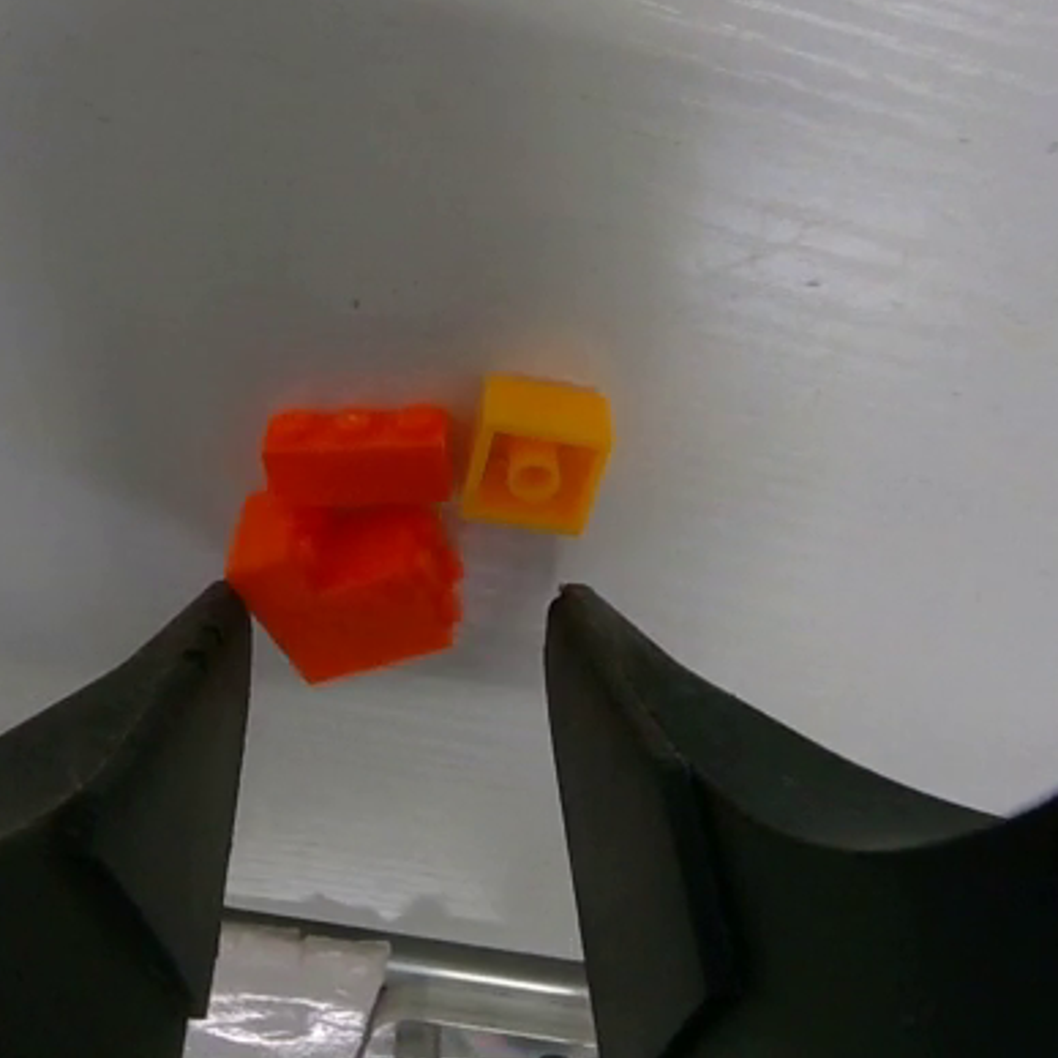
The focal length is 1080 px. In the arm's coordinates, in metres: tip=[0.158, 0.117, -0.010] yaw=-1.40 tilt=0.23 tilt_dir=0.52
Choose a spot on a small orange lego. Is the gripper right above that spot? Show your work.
Small orange lego: pixel (541, 448)
Where the gripper would land: (396, 611)
Offset right in the picture ≈ 0.017 m
Offset up in the picture ≈ 0.029 m
Picture right, in the arm's axes = (cos(yaw), sin(yaw)) = (cos(-1.40), sin(-1.40)) = (0.170, -0.985)
Picture up, in the arm's axes = (-sin(yaw), cos(yaw)) = (0.985, 0.170)
Move = offset right × picture right + offset up × picture up = 0.017 × (0.170, -0.985) + 0.029 × (0.985, 0.170) = (0.031, -0.012) m
New position = tip + move = (0.158, 0.117) + (0.031, -0.012) = (0.189, 0.105) m
Distance to move = √(0.031² + (-0.012)²) = 0.033 m
Lined up (within 0.02 m)? 0.033 ≥ 0.02, so no
